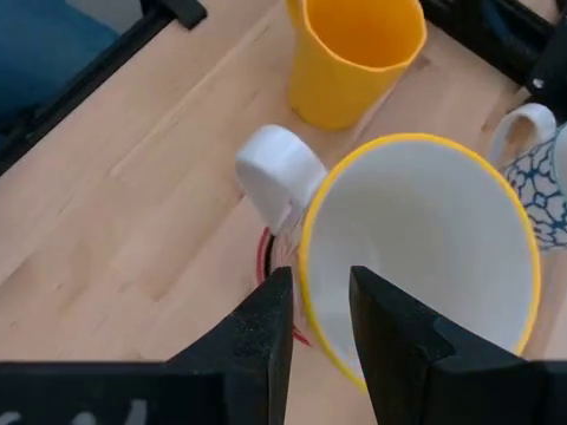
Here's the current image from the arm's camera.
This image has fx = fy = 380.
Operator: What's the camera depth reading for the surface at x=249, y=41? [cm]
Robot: 35.3
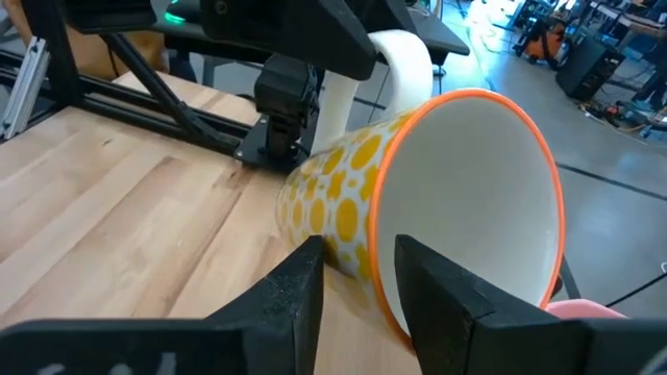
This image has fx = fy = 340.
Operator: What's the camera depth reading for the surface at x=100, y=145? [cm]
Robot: 51.1
